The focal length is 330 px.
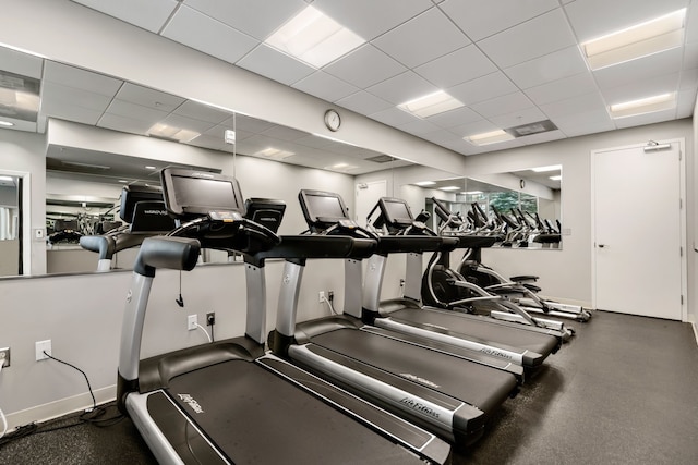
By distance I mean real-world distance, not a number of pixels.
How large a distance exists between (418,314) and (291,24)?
2.99 metres

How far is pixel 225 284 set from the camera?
2904mm

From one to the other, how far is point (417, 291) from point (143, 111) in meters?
3.32

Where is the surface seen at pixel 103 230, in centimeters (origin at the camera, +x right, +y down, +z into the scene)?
(-179, -2, 242)

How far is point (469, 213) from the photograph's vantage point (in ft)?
17.1

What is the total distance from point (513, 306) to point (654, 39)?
284 centimetres

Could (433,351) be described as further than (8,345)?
Yes

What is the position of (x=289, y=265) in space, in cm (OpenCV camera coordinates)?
(-46, 25, 255)

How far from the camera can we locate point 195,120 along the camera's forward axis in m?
2.99

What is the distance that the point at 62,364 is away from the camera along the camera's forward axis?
2.10m

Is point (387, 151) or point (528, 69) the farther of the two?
point (387, 151)

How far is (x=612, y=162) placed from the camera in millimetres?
5062

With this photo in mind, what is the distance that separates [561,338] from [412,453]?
2278 mm

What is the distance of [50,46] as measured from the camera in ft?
7.36

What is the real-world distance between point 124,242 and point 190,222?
35.6 inches

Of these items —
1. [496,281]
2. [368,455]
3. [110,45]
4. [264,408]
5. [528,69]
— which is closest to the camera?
[368,455]

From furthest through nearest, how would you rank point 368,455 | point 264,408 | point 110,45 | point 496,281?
point 496,281, point 110,45, point 264,408, point 368,455

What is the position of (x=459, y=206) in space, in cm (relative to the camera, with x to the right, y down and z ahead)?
(216, -51, 648)

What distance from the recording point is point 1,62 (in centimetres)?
206

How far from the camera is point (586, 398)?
7.65ft

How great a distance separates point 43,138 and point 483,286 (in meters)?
4.71

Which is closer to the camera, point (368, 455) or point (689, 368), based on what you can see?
point (368, 455)

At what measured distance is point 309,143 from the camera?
3.99 metres
